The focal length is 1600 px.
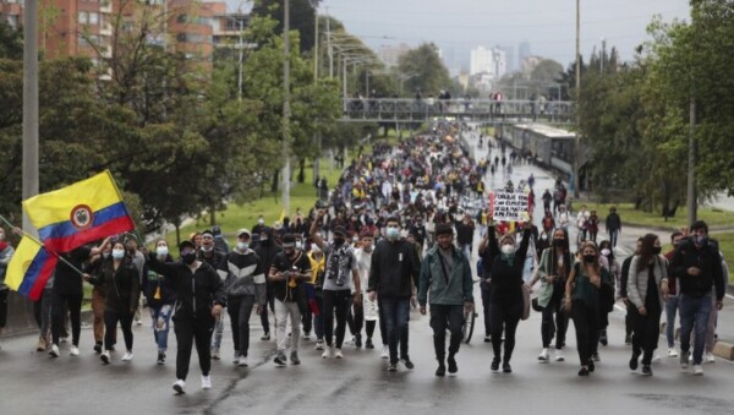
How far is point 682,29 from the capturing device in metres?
46.8

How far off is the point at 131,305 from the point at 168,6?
32406 millimetres

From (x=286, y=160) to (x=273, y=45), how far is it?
13.4m

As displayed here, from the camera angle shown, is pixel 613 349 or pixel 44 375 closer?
pixel 44 375

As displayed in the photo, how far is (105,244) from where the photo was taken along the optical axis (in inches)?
718

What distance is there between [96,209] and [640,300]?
6113mm

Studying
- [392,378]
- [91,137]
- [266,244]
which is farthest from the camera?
[91,137]

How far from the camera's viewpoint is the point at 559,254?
19.0m

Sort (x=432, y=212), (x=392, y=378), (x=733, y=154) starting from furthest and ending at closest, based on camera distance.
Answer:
(x=432, y=212), (x=733, y=154), (x=392, y=378)

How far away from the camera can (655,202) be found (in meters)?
70.6

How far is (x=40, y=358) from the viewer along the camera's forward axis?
62.5ft

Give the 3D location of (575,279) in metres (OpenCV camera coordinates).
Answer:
(2.31, 0.80, 17.69)

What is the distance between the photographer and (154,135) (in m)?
41.4

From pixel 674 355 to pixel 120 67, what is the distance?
94.9 feet

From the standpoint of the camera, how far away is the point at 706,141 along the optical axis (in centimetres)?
4641

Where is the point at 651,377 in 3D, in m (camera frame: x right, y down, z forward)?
(3.08, 1.84, 17.30)

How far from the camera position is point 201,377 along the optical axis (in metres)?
16.9

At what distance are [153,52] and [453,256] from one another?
30.2 m

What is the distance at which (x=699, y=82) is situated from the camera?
45438 mm

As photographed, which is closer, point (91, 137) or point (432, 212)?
point (91, 137)

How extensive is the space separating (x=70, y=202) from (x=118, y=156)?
78.4ft

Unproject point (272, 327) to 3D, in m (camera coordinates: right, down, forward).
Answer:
(-1.44, 1.82, 24.22)
